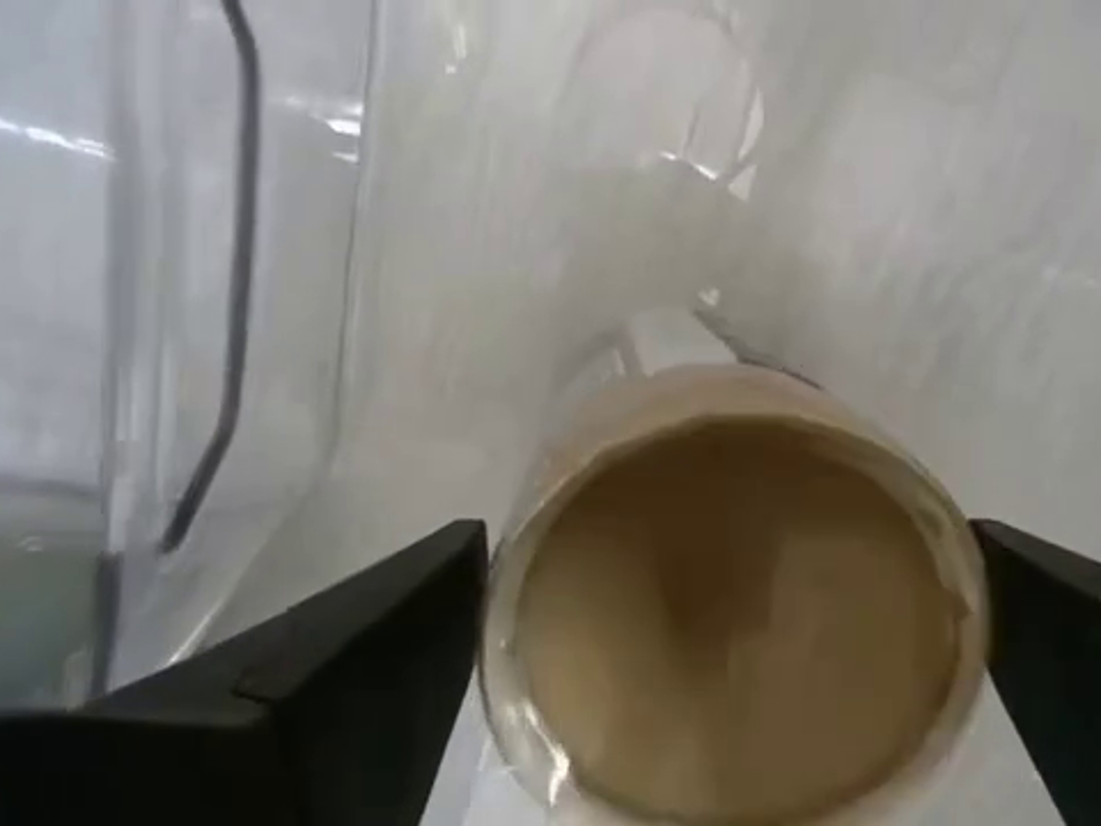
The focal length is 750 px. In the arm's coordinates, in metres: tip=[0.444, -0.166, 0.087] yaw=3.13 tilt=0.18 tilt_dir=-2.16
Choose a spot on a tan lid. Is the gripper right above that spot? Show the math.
Tan lid: at (728, 602)
Where the gripper would land: (728, 550)
Offset right in the picture ≈ -0.004 m
Offset up in the picture ≈ 0.000 m
Picture right, in the arm's axes = (cos(yaw), sin(yaw)) = (cos(3.13), sin(3.13)) = (-1.000, 0.012)
Picture up, in the arm's axes = (-sin(yaw), cos(yaw)) = (-0.012, -1.000)
Move = offset right × picture right + offset up × picture up = -0.004 × (-1.000, 0.012) + 0.000 × (-0.012, -1.000) = (0.004, 0.000) m
Goal = tip + move = (0.444, -0.166) + (0.004, 0.000) = (0.448, -0.166) m
Distance to move = √(0.004² + 0.000²) = 0.004 m
Lined up (within 0.02 m)? 0.004 < 0.02, so yes
